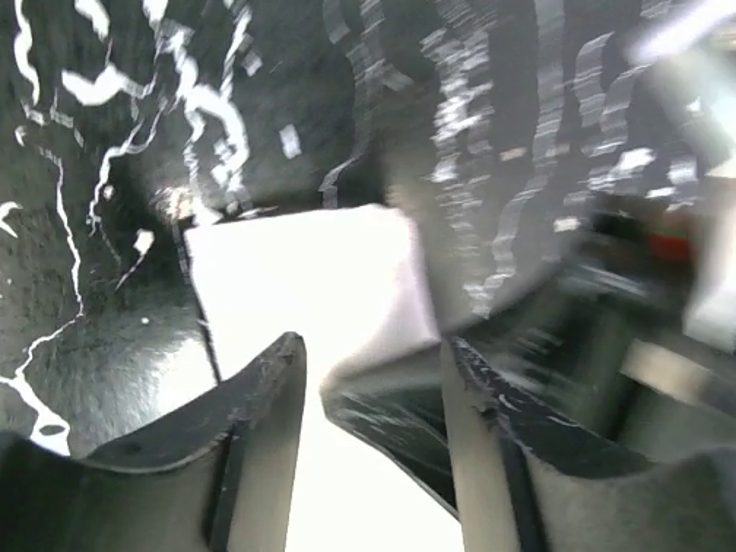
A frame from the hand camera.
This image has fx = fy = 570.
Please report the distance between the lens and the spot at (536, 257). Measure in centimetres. 26.6 centimetres
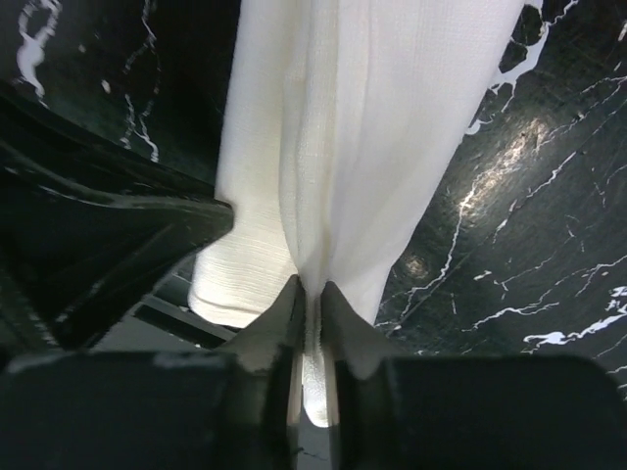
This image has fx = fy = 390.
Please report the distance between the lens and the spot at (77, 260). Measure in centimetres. 11.0 centimetres
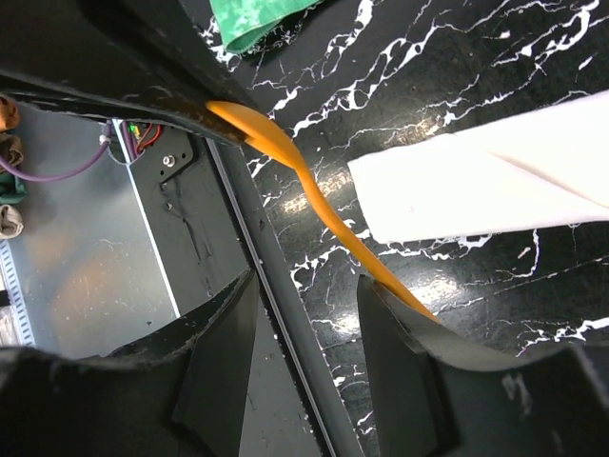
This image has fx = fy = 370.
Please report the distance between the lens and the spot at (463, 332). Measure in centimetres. 30.5 centimetres
